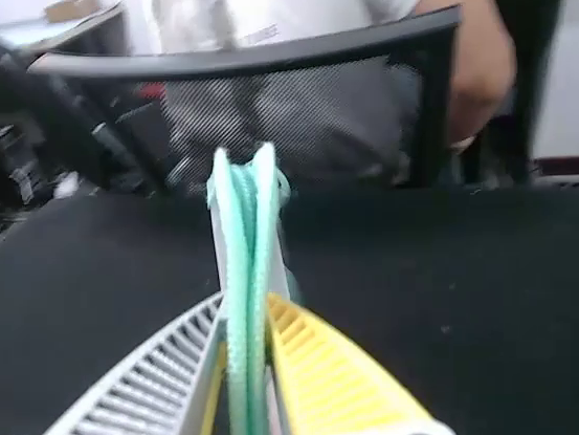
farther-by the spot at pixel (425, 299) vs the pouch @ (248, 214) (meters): 0.229
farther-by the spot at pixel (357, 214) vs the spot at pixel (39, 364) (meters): 0.084
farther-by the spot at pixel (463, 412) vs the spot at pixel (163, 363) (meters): 0.181
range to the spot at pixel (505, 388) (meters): 0.286
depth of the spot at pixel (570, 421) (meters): 0.267
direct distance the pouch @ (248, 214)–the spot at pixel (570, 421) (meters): 0.251
